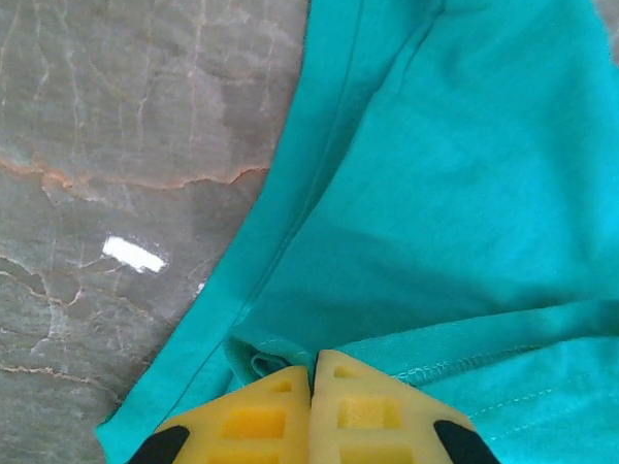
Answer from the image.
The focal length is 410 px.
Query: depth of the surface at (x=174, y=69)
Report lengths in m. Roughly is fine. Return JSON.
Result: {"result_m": 0.12}
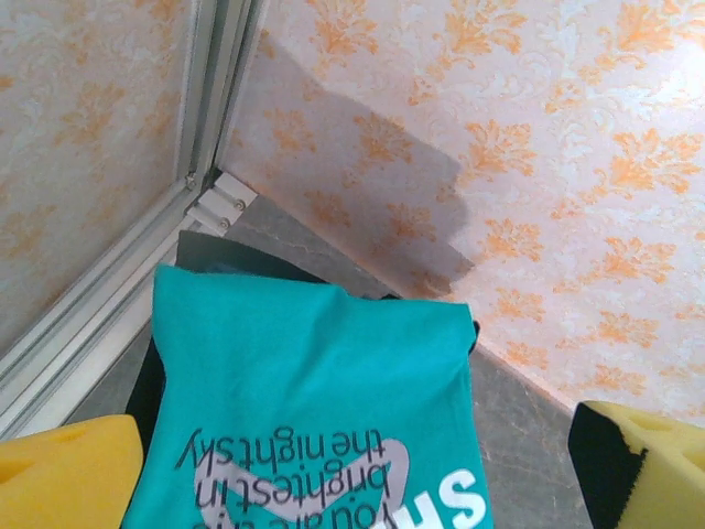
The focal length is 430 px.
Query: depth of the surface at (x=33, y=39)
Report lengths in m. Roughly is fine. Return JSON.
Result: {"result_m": 0.19}
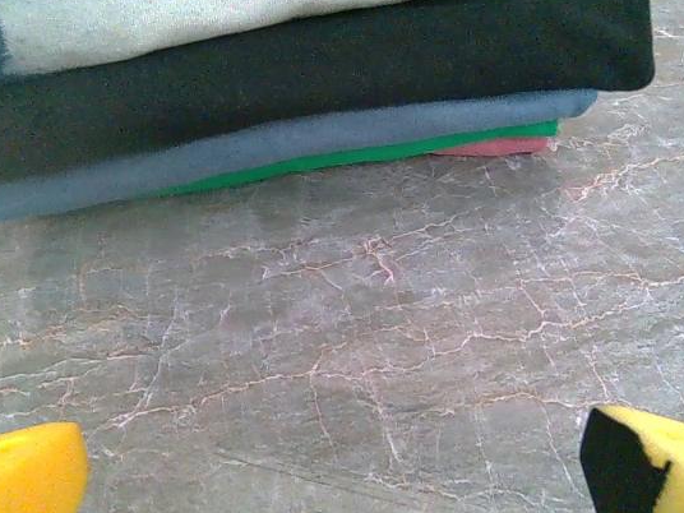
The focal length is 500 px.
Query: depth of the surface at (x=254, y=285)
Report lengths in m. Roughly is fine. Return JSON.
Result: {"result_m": 0.19}
